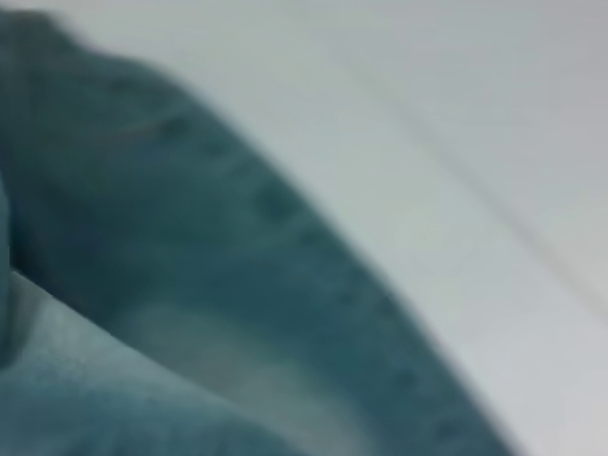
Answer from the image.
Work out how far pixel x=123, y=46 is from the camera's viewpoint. About 596 mm.
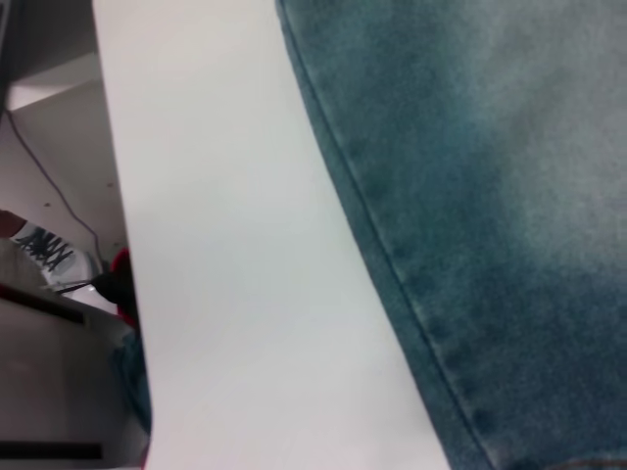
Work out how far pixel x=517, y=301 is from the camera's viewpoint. About 217 mm.
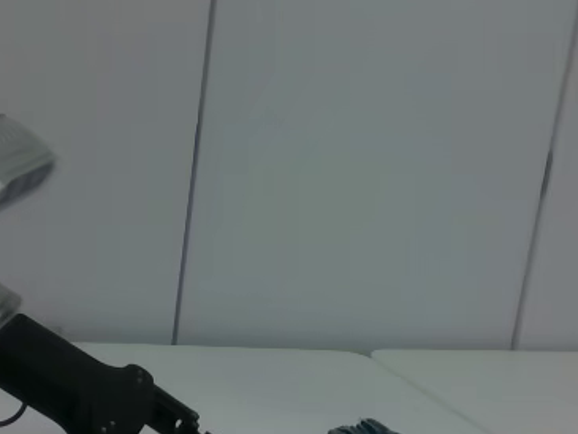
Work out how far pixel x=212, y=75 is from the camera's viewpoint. About 864 mm.
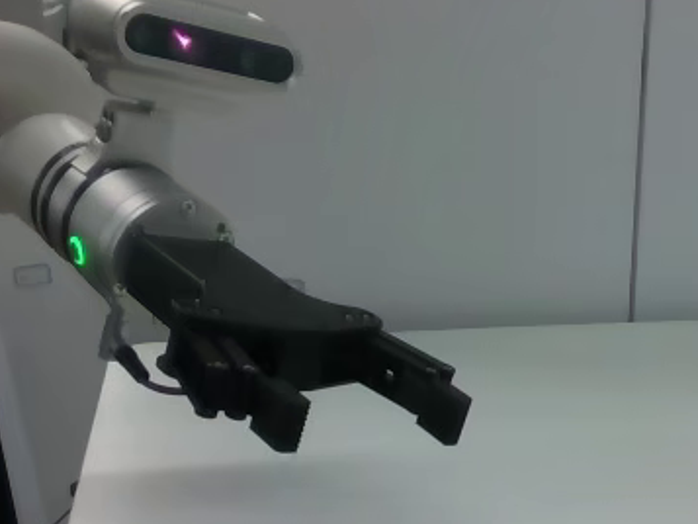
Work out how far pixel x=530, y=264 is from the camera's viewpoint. About 920 mm.
